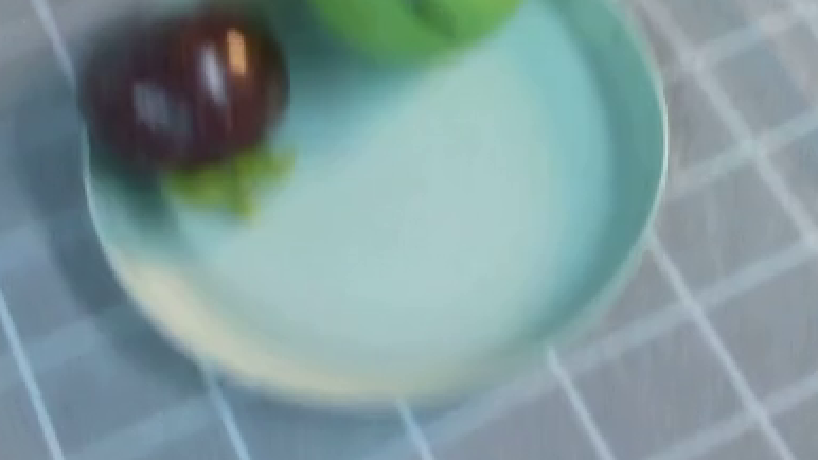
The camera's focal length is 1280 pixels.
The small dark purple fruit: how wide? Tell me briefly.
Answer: Roughly 6.0 cm.
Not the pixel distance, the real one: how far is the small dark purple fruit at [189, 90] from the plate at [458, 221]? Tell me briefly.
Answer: approx 9.6 cm
